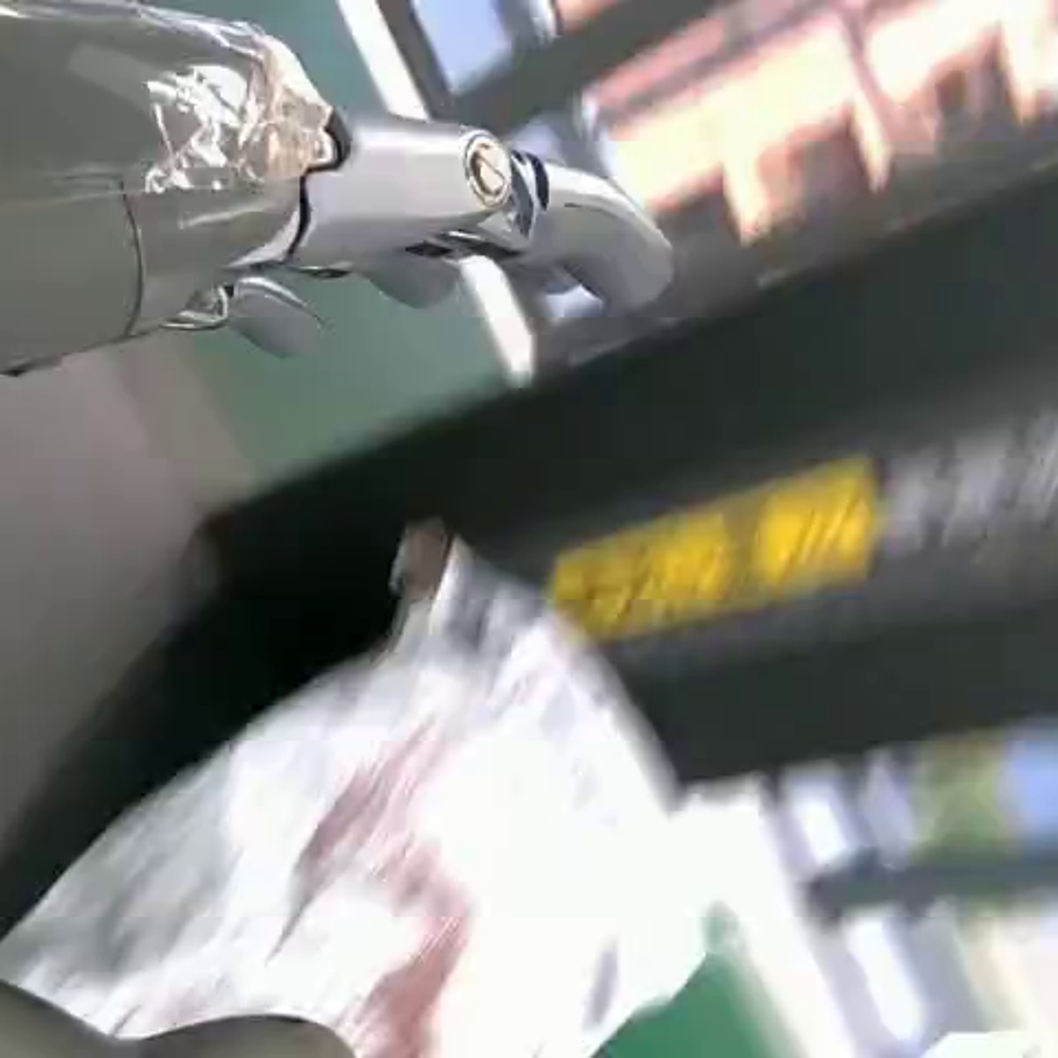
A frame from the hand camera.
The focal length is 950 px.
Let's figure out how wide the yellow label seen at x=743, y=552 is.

Looks like 2.8 cm.

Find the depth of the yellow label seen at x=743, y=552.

Around 23.0 cm.

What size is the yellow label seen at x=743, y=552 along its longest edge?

8.3 cm end to end.

